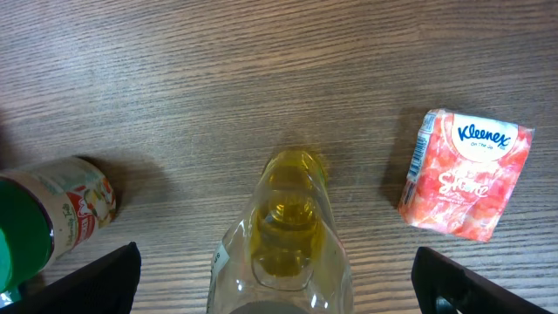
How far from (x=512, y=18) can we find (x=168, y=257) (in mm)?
291

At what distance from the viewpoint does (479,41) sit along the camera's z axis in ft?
0.57

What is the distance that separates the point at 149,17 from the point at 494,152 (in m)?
0.23

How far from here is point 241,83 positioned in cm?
19.5

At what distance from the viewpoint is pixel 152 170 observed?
0.21m

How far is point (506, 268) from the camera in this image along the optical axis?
0.20m

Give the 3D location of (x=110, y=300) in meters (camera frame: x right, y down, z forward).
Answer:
(-0.047, 0.041, 0.080)

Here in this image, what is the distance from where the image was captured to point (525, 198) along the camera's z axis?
0.19 metres

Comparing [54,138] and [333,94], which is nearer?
[333,94]

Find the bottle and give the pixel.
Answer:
(283,235)

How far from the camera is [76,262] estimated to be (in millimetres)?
240

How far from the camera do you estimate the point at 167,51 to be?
0.643 feet

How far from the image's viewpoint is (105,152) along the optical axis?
0.709 feet

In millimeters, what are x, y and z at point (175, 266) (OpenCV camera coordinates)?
(-82, 90, 231)

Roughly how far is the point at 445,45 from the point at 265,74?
116 mm

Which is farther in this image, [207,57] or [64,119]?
[64,119]

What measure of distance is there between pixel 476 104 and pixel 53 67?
0.30m
